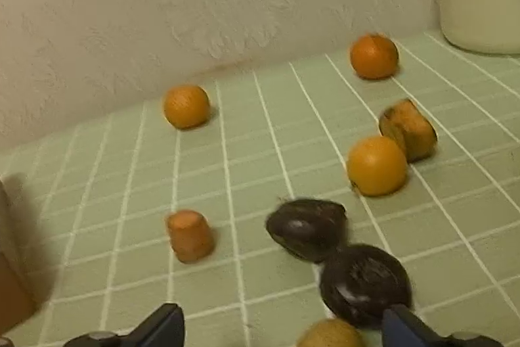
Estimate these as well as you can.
Does the round orange fruit located at (374, 160) have a width smaller than 2 cm? (Y/N)
N
Which horizontal direction must the round orange fruit located at (374, 160) itself travel to be centred in the picture?
Left
